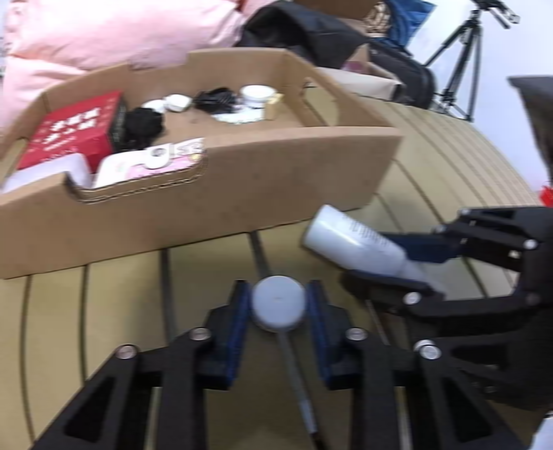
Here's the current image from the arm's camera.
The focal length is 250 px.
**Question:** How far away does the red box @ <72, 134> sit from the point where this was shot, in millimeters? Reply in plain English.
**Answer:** I'd estimate 155 millimeters.

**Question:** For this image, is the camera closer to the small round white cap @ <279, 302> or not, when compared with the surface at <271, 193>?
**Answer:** Yes.

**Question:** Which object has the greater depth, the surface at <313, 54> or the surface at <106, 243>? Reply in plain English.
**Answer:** The surface at <313, 54> is the farther one.

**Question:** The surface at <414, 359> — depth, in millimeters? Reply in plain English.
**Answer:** The surface at <414, 359> sits about 63 millimeters away.

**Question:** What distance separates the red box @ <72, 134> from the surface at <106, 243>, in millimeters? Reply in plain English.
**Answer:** Approximately 129 millimeters.

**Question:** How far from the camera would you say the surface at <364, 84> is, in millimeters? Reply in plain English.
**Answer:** About 402 millimeters.

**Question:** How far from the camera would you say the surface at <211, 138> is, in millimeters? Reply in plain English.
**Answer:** Roughly 103 millimeters from the viewpoint.

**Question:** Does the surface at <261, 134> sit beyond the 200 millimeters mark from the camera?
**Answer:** No.

